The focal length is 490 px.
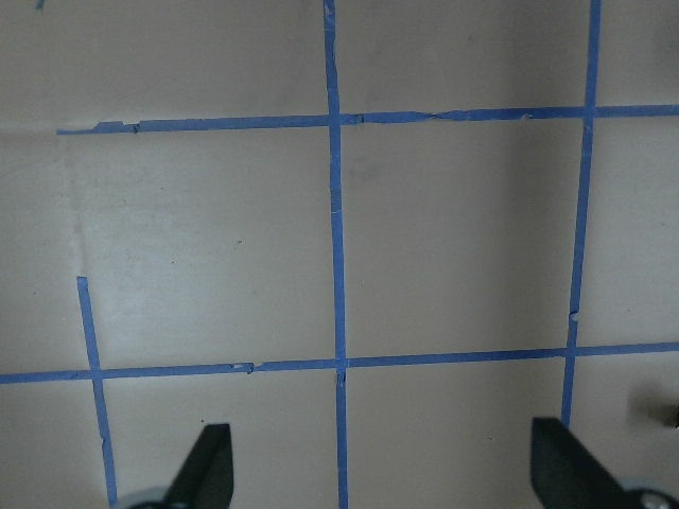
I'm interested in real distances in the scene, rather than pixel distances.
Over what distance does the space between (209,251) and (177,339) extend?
0.319 feet

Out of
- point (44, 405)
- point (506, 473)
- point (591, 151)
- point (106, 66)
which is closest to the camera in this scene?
point (106, 66)

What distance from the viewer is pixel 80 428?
1.677 ft

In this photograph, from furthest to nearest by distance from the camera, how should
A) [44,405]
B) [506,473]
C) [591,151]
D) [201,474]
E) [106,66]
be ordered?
[506,473] → [44,405] → [591,151] → [106,66] → [201,474]

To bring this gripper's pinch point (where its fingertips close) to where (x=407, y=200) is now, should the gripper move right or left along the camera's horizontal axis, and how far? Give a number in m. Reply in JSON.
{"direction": "right", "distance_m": 0.051}

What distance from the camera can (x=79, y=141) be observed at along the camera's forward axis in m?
0.448

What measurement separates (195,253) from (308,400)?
19.0 centimetres

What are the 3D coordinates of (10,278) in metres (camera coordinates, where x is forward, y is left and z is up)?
(0.473, 0.319, -0.023)

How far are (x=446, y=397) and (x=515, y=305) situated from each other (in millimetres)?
120

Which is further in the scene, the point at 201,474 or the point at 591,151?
the point at 591,151

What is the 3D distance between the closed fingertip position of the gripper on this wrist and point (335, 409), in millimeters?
373

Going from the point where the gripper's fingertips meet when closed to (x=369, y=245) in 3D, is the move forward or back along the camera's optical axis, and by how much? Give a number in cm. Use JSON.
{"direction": "forward", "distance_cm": 31.9}

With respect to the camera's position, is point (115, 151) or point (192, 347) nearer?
point (115, 151)

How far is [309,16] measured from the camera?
0.431 meters

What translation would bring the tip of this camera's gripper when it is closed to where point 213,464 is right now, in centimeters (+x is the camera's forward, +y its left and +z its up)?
(-3.4, 4.4, 0.4)

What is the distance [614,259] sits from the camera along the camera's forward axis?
492 mm

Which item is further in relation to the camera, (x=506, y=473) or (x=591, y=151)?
(x=506, y=473)

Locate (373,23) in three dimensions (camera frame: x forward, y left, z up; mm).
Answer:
(435, -28, 203)

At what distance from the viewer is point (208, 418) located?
515 mm

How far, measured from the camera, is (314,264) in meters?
0.482

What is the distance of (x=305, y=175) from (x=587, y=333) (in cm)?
33.0

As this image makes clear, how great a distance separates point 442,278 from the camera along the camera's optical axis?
490mm

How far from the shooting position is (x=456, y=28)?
1.436 ft

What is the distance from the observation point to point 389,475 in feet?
1.765

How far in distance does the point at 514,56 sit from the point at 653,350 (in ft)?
1.099

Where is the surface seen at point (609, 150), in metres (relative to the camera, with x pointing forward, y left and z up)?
(0.467, -0.254, 0.099)

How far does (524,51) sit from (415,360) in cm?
31.2
